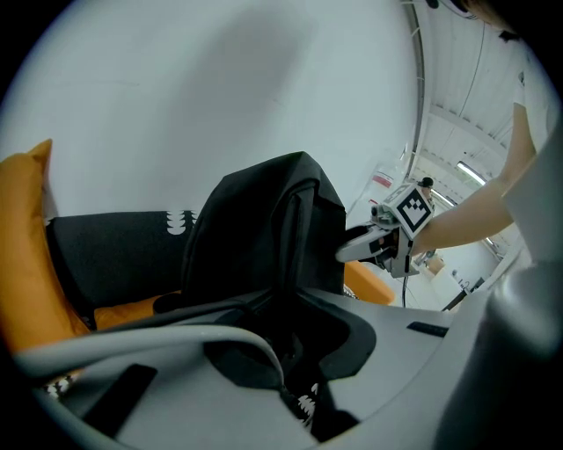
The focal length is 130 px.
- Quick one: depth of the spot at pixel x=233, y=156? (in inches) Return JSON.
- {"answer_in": 13.2}
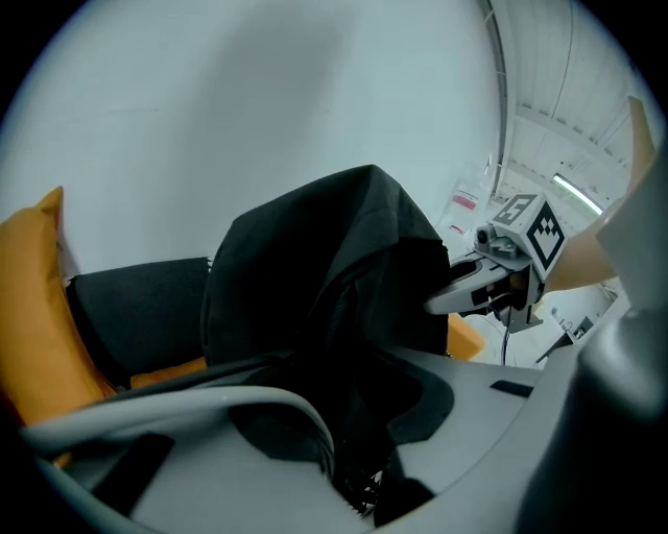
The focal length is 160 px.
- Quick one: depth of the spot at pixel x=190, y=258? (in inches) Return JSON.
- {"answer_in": 10.9}
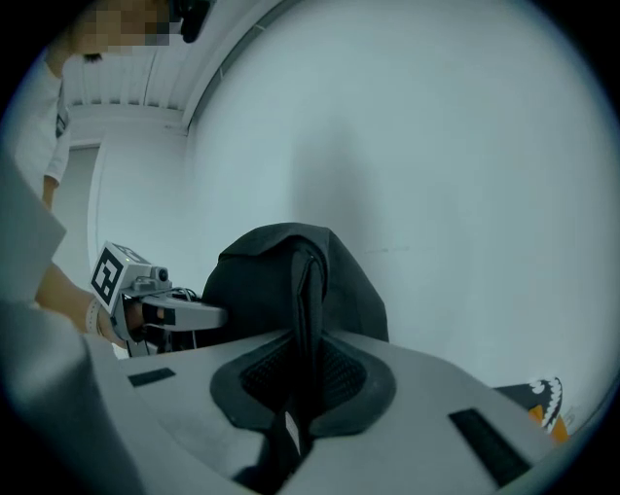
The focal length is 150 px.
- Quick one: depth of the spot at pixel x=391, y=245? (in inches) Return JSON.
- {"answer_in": 11.0}
